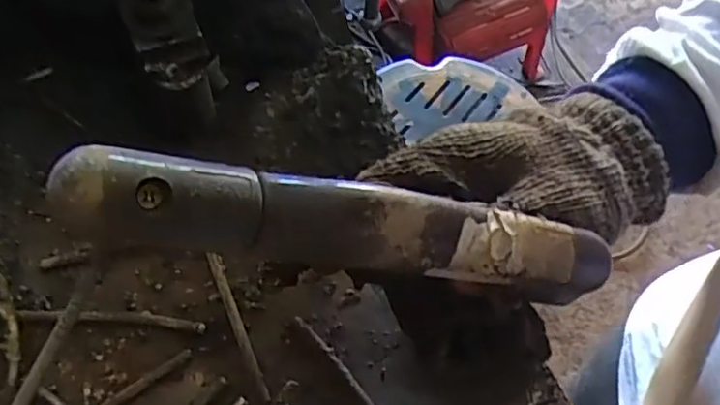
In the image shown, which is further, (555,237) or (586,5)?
(586,5)

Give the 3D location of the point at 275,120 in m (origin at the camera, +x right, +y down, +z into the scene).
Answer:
(-0.049, -0.047, 0.373)

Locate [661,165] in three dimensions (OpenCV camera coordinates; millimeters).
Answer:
(131, -16, 278)

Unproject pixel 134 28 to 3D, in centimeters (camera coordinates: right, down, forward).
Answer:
(-11.1, -8.6, 31.7)

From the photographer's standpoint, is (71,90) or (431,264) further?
(71,90)

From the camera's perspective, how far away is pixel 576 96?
303 mm

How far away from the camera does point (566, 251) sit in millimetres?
223

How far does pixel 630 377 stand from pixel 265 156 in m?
0.29

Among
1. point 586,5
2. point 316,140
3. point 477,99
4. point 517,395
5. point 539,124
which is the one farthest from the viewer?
point 586,5

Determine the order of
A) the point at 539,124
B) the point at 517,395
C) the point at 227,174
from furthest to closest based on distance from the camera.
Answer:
the point at 517,395
the point at 539,124
the point at 227,174

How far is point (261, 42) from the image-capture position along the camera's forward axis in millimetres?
378

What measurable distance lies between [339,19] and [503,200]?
1.11m

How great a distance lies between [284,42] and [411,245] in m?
0.23

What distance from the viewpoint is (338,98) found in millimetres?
357

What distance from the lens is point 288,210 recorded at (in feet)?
0.61

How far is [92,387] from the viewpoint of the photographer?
0.30m

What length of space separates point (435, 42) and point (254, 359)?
1.14 metres

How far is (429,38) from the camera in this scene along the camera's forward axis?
4.352 ft

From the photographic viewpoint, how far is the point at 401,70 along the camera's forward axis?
3.283 feet

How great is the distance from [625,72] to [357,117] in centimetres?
13.8

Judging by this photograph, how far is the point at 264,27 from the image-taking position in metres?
0.38

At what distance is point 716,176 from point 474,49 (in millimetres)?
1148
